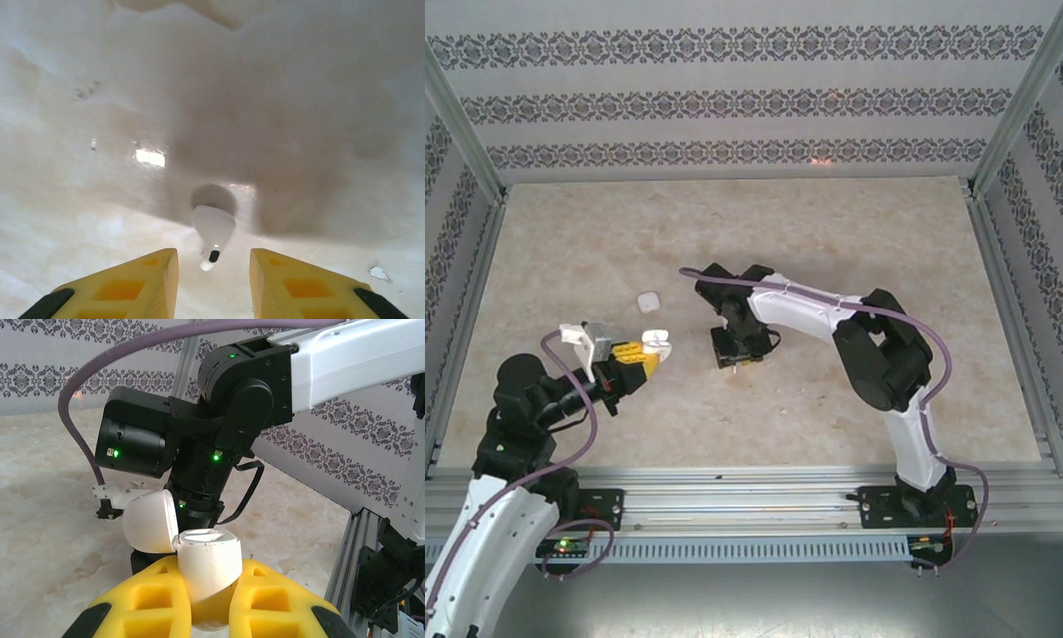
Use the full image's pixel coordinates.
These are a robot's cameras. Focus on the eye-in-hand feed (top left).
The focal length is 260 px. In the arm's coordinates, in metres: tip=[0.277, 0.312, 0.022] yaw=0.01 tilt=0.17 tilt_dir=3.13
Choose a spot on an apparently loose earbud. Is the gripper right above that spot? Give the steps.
Apparently loose earbud: pixel (212, 229)
Spot straight below the gripper: (218, 239)
Offset right in the image ≈ -0.003 m
Offset up in the image ≈ 0.004 m
Image right, in the arm's axes = (cos(yaw), sin(yaw)) = (cos(0.01), sin(0.01)) = (1.000, 0.010)
Image up, in the arm's axes = (-sin(yaw), cos(yaw)) = (-0.010, 1.000)
Move = offset right * image right + offset up * image up = -0.003 * (1.000, 0.010) + 0.004 * (-0.010, 1.000) = (-0.003, 0.004) m
Goal = tip + move = (0.277, 0.312) + (-0.003, 0.004) = (0.274, 0.316) m
Distance to move = sqrt((-0.003)^2 + 0.004^2) = 0.005 m
Lined up (within 0.02 m)? 0.005 < 0.02, so yes
